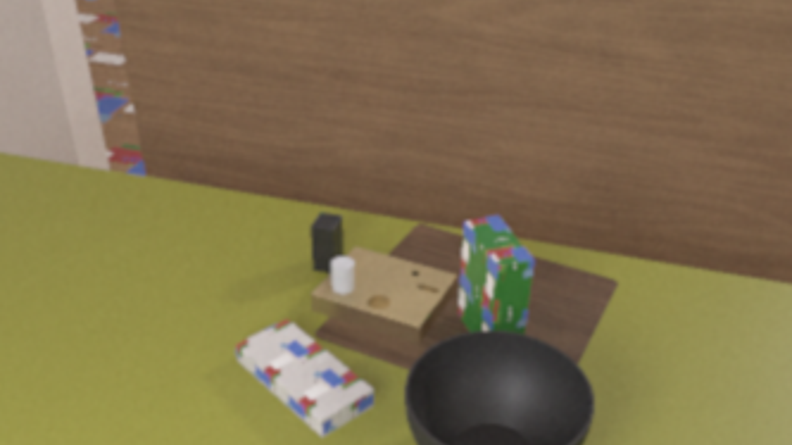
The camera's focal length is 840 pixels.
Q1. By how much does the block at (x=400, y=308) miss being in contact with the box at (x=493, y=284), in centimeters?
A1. About 1.7 cm.

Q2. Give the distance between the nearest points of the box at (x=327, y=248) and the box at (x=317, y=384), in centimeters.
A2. About 10.9 cm.

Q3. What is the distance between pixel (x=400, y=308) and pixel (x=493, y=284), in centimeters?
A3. About 11.9 cm.

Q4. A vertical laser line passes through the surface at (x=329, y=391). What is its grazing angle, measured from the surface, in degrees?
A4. About 90 deg.

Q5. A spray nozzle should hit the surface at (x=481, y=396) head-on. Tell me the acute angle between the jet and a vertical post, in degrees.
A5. About 48 deg.

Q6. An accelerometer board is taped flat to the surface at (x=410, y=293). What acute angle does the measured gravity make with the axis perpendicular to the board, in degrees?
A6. About 1 deg.

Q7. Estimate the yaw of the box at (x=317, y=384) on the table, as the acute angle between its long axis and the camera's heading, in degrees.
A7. About 42 deg.

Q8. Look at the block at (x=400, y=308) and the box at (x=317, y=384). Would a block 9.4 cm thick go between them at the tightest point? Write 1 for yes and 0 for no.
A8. 0

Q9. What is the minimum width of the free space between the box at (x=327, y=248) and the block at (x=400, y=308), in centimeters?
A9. About 1.1 cm.

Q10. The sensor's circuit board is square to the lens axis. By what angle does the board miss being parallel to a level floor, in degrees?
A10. About 58 deg.

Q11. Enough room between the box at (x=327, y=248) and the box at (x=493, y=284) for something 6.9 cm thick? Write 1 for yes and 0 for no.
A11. 1

